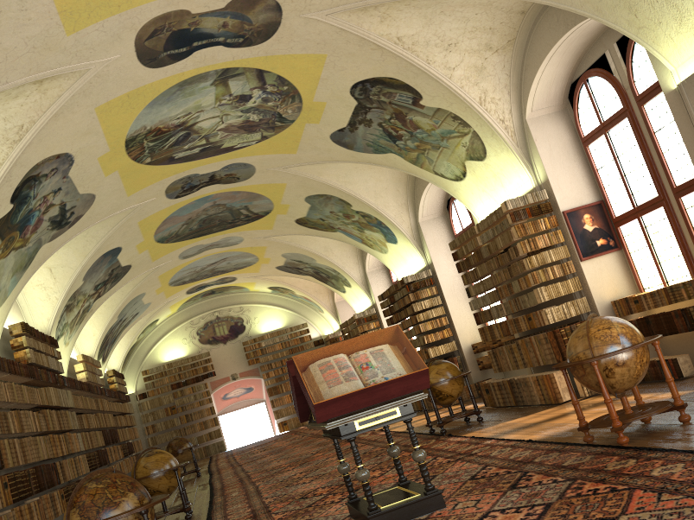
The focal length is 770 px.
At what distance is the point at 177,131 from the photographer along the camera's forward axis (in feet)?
51.9

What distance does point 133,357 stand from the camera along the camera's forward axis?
37466mm

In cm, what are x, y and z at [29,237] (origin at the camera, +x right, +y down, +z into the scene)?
(-642, -46, 1523)

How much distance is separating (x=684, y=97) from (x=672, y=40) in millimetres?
783

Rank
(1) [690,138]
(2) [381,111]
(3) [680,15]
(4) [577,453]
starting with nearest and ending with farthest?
(4) [577,453]
(3) [680,15]
(1) [690,138]
(2) [381,111]

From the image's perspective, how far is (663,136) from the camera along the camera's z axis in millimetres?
12633

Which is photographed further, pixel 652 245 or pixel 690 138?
pixel 652 245

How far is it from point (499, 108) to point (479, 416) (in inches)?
236

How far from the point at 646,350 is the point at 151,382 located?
30.9 m

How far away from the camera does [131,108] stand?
13.7 meters

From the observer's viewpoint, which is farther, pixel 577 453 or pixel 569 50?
pixel 569 50

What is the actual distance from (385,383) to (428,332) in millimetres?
16547

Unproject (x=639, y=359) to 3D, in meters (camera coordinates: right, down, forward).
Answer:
(3.25, 1.11, 8.71)

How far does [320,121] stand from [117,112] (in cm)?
489

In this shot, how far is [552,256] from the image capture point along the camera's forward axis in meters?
14.4

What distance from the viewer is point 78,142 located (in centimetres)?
1363

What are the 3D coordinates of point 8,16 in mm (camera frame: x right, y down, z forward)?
(-4168, -2995, 9214)

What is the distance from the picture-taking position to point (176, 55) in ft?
41.4

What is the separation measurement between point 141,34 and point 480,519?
8.48m

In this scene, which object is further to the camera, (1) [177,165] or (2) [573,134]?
(1) [177,165]

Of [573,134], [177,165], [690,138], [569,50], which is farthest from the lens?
[177,165]

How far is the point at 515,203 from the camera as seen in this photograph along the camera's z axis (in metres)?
14.5

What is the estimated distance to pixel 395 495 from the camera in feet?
27.9
